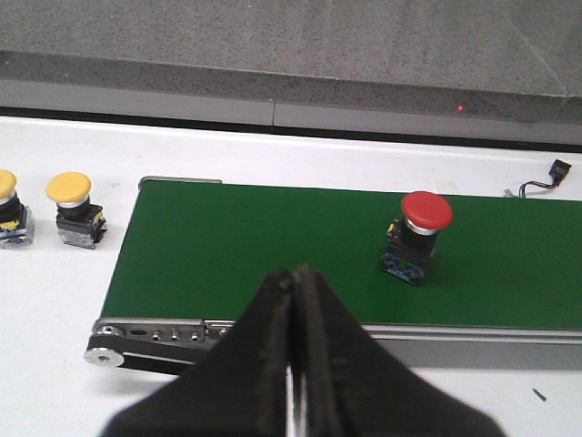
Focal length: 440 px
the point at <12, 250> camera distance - 0.443 metres
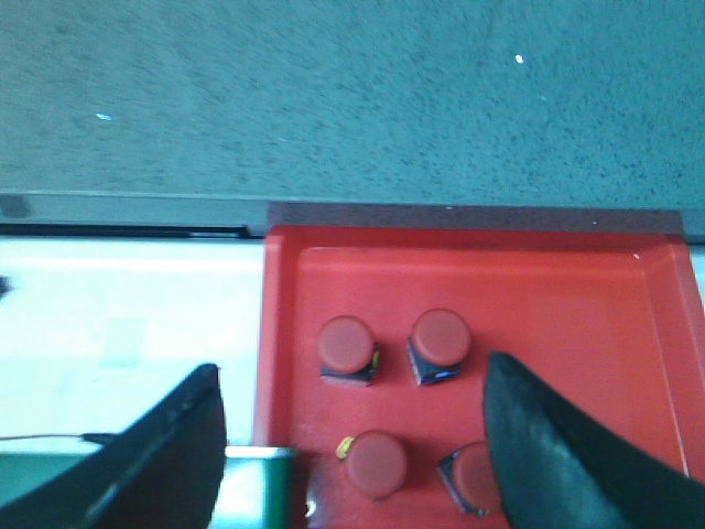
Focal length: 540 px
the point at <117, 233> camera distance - 0.464 metres
